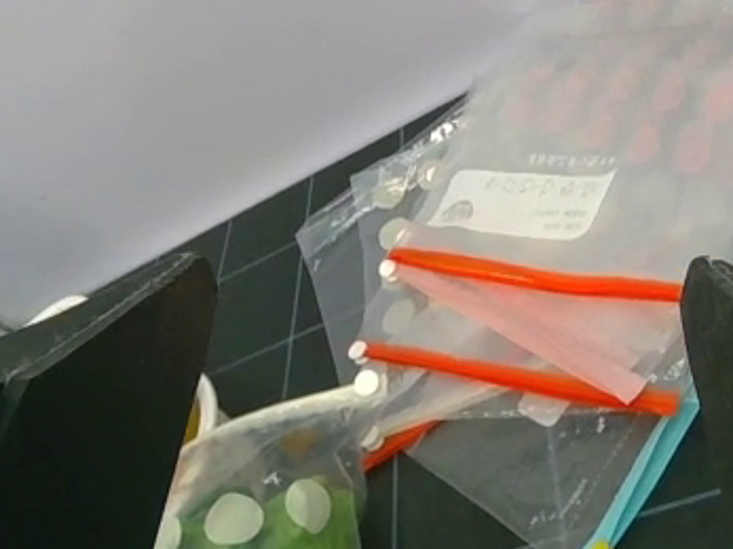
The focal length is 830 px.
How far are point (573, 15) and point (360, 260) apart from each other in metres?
0.26

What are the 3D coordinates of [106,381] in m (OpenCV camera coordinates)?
(-0.033, 0.013, 0.111)

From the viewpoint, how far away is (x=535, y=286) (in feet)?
1.70

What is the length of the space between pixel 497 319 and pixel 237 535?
0.666ft

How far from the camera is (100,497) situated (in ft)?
0.37

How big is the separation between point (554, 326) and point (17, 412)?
0.43 m

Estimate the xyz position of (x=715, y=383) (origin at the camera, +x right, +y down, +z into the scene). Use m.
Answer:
(0.055, 0.017, 0.128)

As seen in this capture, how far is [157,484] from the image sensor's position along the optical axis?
0.13m

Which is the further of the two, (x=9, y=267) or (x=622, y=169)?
(x=9, y=267)

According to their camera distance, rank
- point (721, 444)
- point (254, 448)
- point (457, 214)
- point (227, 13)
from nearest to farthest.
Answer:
point (721, 444) < point (254, 448) < point (457, 214) < point (227, 13)

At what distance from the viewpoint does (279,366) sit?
66.3cm

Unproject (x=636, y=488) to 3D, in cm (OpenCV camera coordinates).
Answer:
(13.8, 10.9, 42.1)

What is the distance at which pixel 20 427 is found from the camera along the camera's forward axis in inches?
3.58

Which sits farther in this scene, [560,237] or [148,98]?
[148,98]

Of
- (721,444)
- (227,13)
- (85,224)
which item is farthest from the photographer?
(85,224)

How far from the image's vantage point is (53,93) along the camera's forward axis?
0.77 m

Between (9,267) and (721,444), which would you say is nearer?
(721,444)

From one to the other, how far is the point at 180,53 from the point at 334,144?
0.527ft

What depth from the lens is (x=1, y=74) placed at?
759 mm

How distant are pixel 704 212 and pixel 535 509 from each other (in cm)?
19.7

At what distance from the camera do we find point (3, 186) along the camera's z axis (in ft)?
2.84

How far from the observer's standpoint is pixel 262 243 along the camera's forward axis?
2.558 ft

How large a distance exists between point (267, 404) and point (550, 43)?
0.36 m
